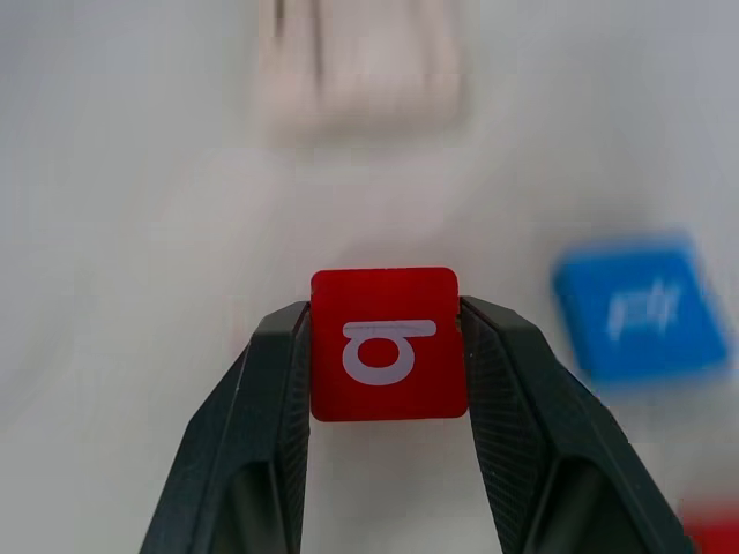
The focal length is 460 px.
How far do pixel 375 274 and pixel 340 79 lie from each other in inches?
2.83

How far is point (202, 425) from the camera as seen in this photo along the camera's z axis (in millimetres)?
63

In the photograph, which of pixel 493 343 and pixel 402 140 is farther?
pixel 402 140

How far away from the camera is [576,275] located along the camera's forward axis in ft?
0.38

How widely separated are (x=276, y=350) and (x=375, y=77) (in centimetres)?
10.0

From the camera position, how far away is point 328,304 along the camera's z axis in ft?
0.32

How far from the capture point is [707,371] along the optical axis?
0.11 metres

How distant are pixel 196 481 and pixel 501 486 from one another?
0.151 feet

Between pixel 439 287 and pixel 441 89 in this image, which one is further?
pixel 441 89

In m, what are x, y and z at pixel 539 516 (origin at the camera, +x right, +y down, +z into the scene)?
(0.024, 0.033, 0.062)

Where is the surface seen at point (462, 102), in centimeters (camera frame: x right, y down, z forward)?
(3.1, -5.4, 14.1)

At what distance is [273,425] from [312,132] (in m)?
0.10

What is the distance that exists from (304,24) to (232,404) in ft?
0.39

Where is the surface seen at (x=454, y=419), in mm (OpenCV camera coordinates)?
(20, 32, 102)

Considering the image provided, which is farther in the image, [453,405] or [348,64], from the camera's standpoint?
[348,64]

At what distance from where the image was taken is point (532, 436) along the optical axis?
6.0cm

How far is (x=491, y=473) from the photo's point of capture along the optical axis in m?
0.08

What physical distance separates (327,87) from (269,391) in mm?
104

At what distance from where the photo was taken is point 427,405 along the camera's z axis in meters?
0.09

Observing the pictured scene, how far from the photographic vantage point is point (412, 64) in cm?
14.0

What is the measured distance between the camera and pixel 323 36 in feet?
0.45
